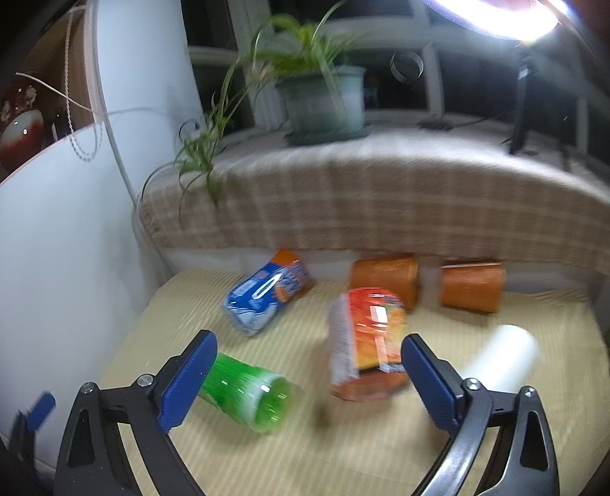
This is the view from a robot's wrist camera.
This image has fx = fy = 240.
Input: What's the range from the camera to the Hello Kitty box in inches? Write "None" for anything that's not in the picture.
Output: None
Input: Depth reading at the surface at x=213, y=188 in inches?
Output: 12.4
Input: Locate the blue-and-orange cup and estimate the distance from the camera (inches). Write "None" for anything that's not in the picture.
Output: x=266, y=292, 11.9 inches
